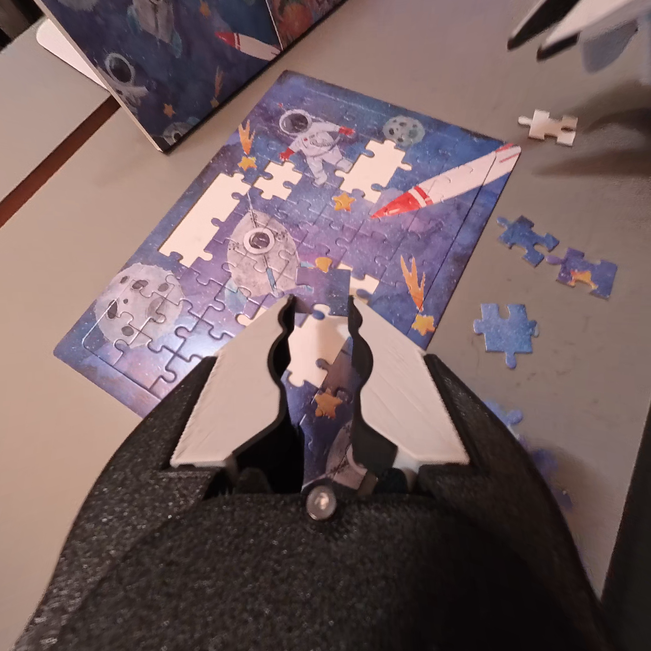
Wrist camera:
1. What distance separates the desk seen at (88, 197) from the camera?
Around 8.8 inches
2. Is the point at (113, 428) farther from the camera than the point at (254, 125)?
No
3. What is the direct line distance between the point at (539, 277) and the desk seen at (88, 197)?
Around 13.6 inches
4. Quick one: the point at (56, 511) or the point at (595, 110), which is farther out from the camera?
The point at (595, 110)
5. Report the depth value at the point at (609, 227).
Around 7.4 inches
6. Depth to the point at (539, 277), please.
Around 7.1 inches
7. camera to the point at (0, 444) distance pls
Around 6.7 inches
